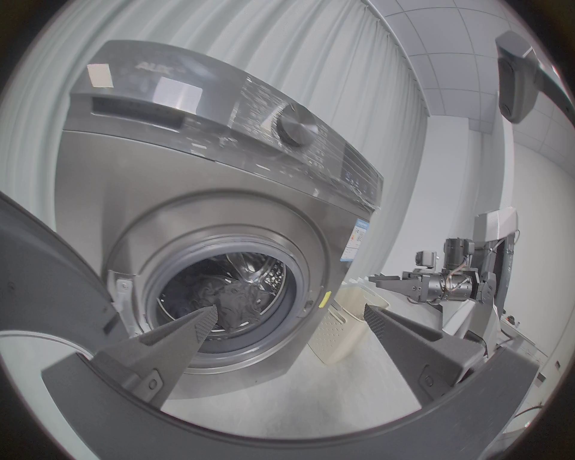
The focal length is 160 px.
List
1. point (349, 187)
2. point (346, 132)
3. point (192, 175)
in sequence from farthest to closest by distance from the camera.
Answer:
point (346, 132)
point (349, 187)
point (192, 175)

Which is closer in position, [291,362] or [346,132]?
[291,362]

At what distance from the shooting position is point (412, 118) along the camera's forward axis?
1263 millimetres

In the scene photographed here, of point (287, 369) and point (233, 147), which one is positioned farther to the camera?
point (287, 369)

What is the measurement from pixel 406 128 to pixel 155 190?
84.27 inches

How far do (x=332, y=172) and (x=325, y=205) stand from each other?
5.9 cm

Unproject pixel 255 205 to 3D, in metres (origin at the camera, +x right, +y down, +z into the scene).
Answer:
(-0.043, -0.035, 0.216)

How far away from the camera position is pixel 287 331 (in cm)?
38.1

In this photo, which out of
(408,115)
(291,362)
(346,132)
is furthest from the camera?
(408,115)

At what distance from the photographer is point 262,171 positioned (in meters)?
0.19

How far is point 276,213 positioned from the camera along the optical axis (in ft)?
0.78

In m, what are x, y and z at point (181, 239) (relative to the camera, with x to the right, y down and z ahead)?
(-0.138, 0.012, 0.181)

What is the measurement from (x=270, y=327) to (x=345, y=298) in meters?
0.69

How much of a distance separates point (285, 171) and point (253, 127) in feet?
0.23

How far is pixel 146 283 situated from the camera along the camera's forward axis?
0.17 meters

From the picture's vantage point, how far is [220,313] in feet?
1.20

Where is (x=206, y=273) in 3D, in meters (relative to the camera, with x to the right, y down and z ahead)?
(-0.261, 0.145, 0.469)

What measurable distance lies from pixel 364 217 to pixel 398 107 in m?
1.69

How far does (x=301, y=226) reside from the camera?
0.884ft

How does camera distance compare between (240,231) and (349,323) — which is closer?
(240,231)

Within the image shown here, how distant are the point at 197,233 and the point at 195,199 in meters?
0.05

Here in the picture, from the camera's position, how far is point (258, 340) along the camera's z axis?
0.35 meters

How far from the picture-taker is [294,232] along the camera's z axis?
0.887 ft
